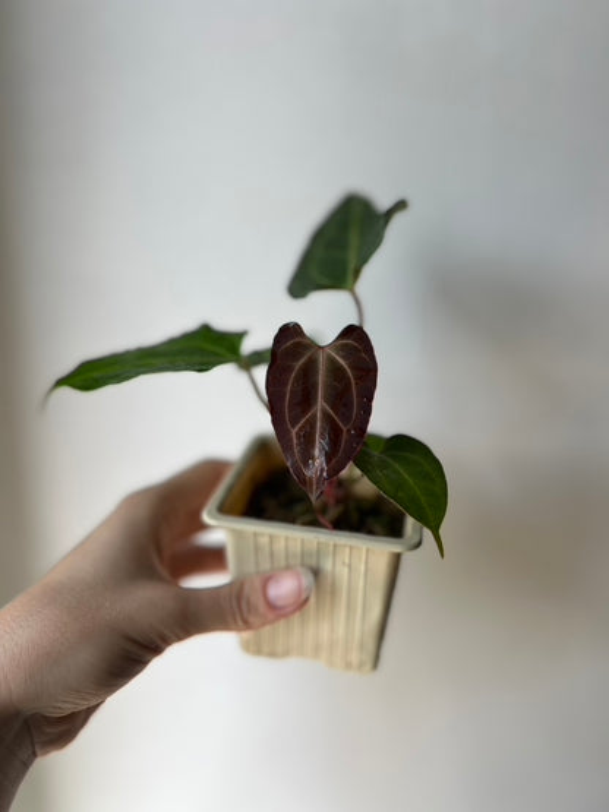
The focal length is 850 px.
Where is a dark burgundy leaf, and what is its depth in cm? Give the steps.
Position in the image: (321, 401)
Edges: (314, 501), (344, 328)
Size in pixels = √((344 − 314)² + (501 − 328)²) = 176 px
True size ≈ 5.6 cm
Distance from the camera = focal length × true size ÷ size in pixels = 850 × 5.6 ÷ 176 = 27.0 cm
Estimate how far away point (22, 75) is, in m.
0.363
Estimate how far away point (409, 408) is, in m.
0.394
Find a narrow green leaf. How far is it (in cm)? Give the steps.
Position in the image: (158, 359)
Edges: (51, 386), (242, 340)
Size in pixels = √((242 − 51)² + (386 − 340)²) = 196 px
True size ≈ 7.0 cm
Distance from the camera = focal length × true size ÷ size in pixels = 850 × 7.0 ÷ 196 = 30.4 cm
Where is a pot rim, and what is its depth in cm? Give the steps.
Position in the image: (290, 528)
Edges: (214, 493), (419, 546)
Size in pixels = √((419 − 214)² + (546 − 493)²) = 212 px
True size ≈ 8.0 cm
Distance from the camera = focal length × true size ÷ size in pixels = 850 × 8.0 ÷ 212 = 32.1 cm
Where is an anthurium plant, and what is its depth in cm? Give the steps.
Position in the image: (309, 379)
Edges: (204, 324), (447, 499)
Size in pixels = √((447 − 204)² + (499 − 324)²) = 299 px
True size ≈ 9.8 cm
Distance from the camera = focal length × true size ÷ size in pixels = 850 × 9.8 ÷ 299 = 27.9 cm
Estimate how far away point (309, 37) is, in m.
0.346
